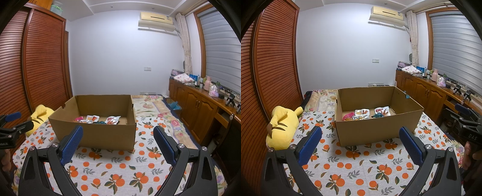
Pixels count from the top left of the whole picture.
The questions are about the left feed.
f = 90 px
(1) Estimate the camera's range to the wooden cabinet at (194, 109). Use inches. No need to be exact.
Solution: I'd estimate 42 in.
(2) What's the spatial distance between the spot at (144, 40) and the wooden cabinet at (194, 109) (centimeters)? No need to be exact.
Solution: Around 174 cm.
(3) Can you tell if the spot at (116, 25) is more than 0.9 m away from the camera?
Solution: yes
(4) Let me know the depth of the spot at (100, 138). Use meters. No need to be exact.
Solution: I'd say 0.27 m.
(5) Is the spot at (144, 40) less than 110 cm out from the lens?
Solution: no
